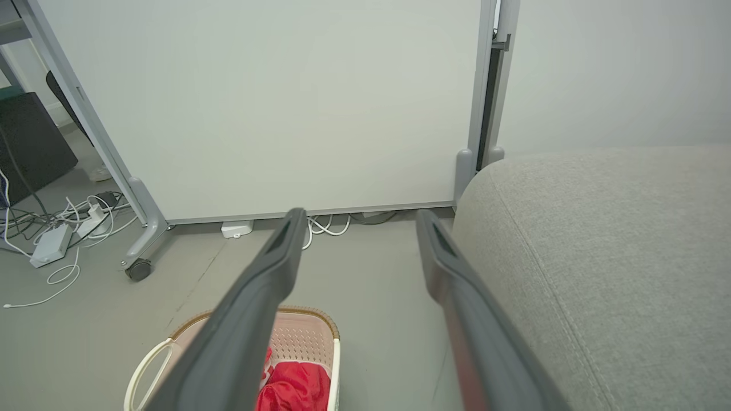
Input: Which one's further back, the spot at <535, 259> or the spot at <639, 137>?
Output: The spot at <639, 137>, by depth.
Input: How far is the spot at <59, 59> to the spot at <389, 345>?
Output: It's about 1.022m.
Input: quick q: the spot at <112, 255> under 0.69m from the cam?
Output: nope
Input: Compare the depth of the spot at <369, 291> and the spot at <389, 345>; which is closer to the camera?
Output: The spot at <389, 345> is nearer.
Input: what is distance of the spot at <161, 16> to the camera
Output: The camera is 0.582m from the spot at <161, 16>.
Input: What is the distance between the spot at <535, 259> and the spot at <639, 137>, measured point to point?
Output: roughly 0.696m
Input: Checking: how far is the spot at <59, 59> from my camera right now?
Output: 0.629m.
